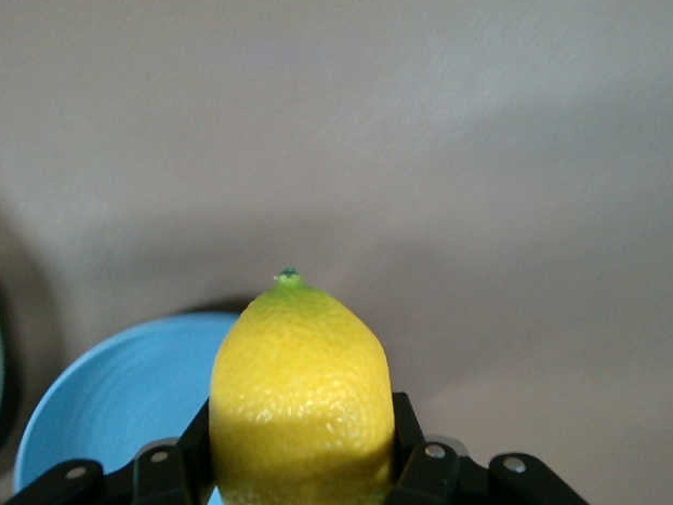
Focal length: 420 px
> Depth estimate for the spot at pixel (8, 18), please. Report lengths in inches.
7.6 in
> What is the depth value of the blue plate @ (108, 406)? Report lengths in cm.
20.9 cm
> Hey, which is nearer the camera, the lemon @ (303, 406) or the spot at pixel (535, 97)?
The lemon @ (303, 406)
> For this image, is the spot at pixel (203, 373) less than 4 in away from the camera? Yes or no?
No
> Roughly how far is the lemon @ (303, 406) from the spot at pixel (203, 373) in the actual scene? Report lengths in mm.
119 mm
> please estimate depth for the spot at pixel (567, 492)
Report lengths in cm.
9.4 cm
